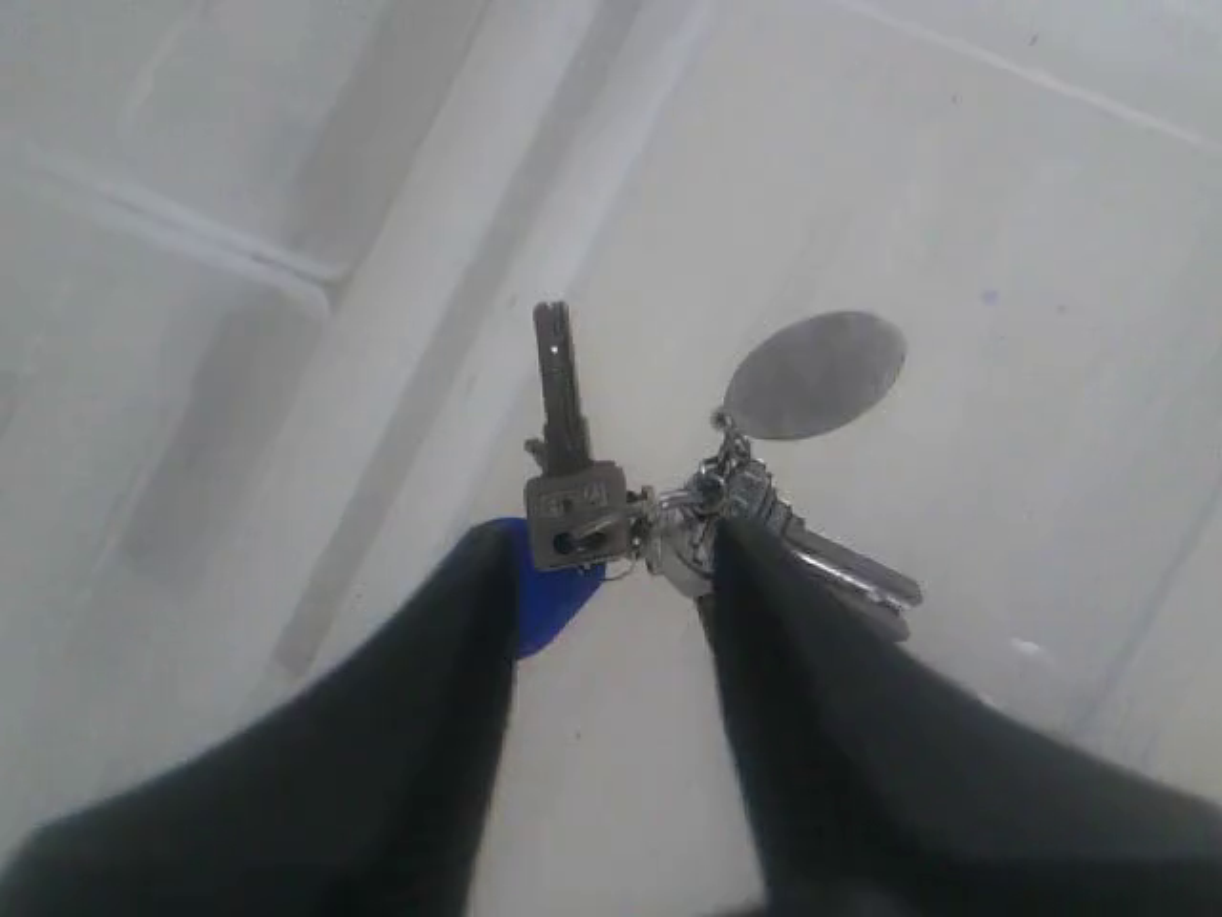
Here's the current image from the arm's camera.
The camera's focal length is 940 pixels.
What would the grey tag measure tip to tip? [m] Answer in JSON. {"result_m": 0.056}
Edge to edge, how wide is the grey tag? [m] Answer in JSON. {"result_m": 0.034}
